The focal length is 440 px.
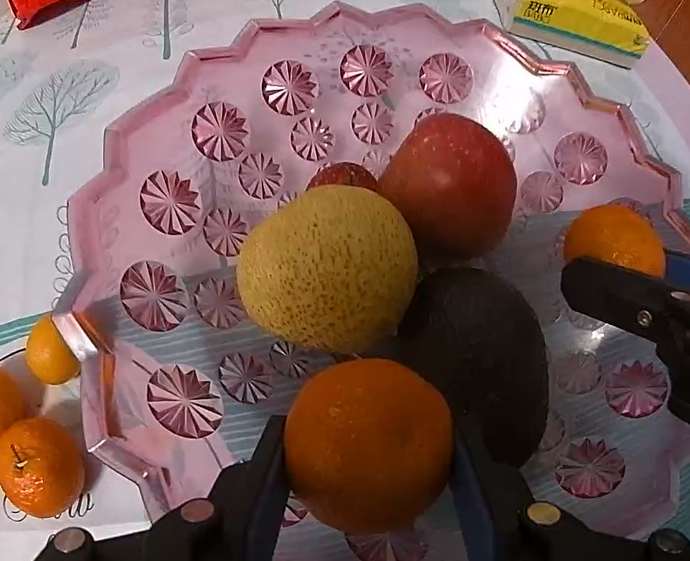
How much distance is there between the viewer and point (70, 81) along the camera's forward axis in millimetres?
266

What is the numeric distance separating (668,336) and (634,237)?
0.177 ft

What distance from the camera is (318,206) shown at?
0.463 feet

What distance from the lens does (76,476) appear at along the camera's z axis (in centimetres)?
15.0

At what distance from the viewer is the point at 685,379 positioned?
0.067 m

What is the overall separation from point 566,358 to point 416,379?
11.4 centimetres

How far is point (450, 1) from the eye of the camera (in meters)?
0.330

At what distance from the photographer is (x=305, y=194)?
0.146 meters

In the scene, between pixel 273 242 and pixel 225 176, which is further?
pixel 225 176

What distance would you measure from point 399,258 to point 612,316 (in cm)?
7.1

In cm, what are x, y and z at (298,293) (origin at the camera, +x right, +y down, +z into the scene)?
(-1.4, 0.4, 13.8)

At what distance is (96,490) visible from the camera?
6.43 inches

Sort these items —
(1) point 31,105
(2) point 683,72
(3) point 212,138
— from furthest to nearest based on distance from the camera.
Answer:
(2) point 683,72 > (1) point 31,105 > (3) point 212,138

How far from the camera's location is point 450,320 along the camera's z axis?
152 mm

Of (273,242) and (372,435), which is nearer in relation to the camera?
(372,435)

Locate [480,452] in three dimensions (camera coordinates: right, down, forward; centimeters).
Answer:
(3.2, 4.0, 9.4)

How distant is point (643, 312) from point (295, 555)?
12.2 cm

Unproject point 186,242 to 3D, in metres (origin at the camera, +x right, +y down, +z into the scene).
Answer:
(-0.067, -0.017, 0.177)

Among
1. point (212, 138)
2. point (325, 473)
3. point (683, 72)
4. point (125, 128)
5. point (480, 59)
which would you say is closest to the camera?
point (325, 473)

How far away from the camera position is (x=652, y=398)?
0.147m

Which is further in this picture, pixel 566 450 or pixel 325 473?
pixel 566 450

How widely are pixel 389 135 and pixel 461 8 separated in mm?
205
